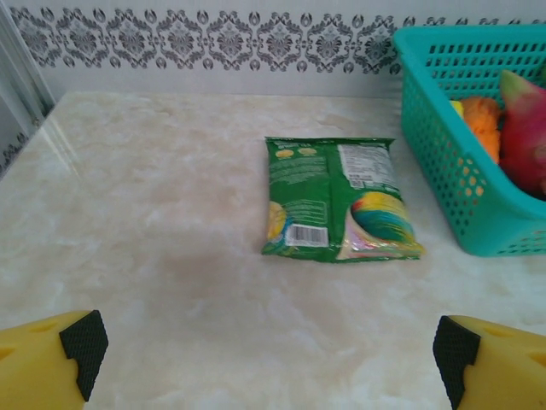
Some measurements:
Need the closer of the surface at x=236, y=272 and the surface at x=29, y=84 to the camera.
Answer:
surface at x=236, y=272
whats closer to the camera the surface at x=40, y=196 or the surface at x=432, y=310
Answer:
surface at x=432, y=310
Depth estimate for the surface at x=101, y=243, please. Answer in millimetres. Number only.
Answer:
302
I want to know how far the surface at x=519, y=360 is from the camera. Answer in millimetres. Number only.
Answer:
63
